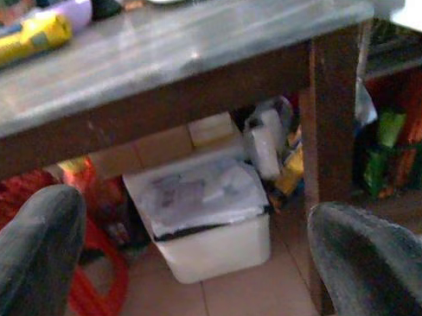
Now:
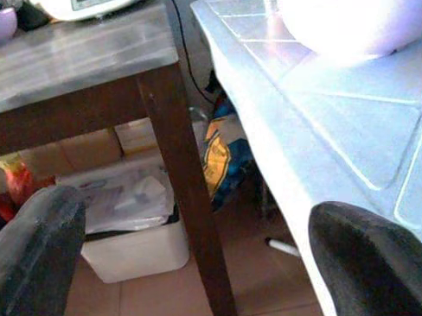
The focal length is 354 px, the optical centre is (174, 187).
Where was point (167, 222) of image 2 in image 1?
[263, 212]
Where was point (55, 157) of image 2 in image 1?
[124, 153]
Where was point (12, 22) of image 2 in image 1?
[88, 10]
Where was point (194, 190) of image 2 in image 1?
[337, 168]
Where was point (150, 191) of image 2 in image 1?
[237, 182]
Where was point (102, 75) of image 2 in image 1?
[288, 35]
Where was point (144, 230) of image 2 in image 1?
[236, 223]
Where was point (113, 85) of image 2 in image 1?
[288, 49]
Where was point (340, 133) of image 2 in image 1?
out of view
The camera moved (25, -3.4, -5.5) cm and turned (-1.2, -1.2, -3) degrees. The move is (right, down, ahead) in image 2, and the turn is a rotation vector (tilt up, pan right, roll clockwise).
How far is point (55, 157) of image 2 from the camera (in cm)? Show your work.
In image 1: (124, 153)
Lens distortion: small
Without the rotation = (124, 153) rotated by (1.2, 1.2, 3) degrees = (133, 143)
Parallax in x = 133 - 55 = 78 px
Pixels from centre = 133 - 174 = -41 px
Depth = (focal length × move right - pixels from centre × move ahead) / parallax = (354 × 25 - (-41) × (-5.5)) / 78 = (8850 - 225.5) / 78 = 8624.5 / 78 = 110.6 cm
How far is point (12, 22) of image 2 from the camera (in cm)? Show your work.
In image 1: (88, 10)
Lens distortion: small
Without the rotation = (88, 10) rotated by (1.2, 1.2, 3) degrees = (105, -3)
Parallax in x = 105 - 12 = 93 px
Pixels from centre = 105 - 174 = -69 px
Depth = (focal length × move right - pixels from centre × move ahead) / parallax = (354 × 25 - (-69) × (-5.5)) / 93 = (8850 - 379.5) / 93 = 8470.5 / 93 = 91.1 cm
